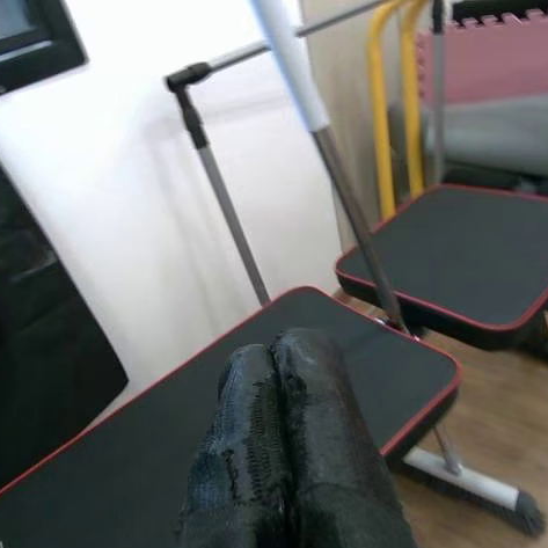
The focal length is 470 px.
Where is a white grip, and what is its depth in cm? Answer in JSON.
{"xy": [272, 16], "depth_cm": 37.2}
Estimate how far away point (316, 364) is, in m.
0.081
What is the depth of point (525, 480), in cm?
82.5
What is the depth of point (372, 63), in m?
1.158
